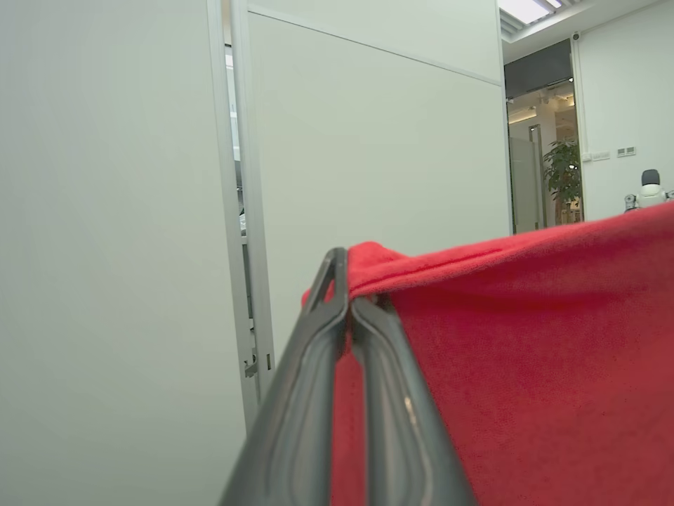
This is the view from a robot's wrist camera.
### Camera-to-pixel (307, 474) range, in cm?
about 5.4 centimetres

### Camera-to-pixel (448, 95) range, in cm?
about 98.4 centimetres

### Camera-to-pixel (611, 145) range, in cm?
about 276.0 centimetres

### Camera-to-pixel (217, 61) range, in cm?
about 63.2 centimetres

